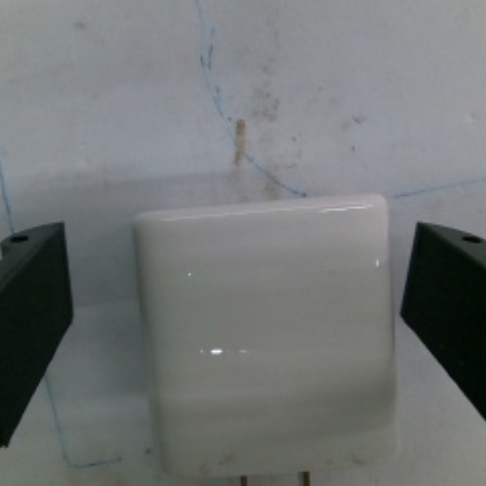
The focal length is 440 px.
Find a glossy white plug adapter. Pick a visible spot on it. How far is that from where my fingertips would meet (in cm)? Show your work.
Where the fingertips would meet: at (236, 272), depth ~ 11.4 cm
Glossy white plug adapter: at (266, 272), depth ~ 7.6 cm
Ahead = object depth - fingertip depth = 7.6 - 11.4 = -3.8 cm
Right of the fingertips ~ 0.2 cm
Down from the fingertips ~ -0.2 cm
Total distance = sqrt(ahead**2 + right**2 + down**2) = sqrt((-3.8)**2 + 0.2**2 + (-0.2)**2) = 3.8 cm
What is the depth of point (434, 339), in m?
0.083
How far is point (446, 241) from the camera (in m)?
0.079
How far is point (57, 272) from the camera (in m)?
0.090
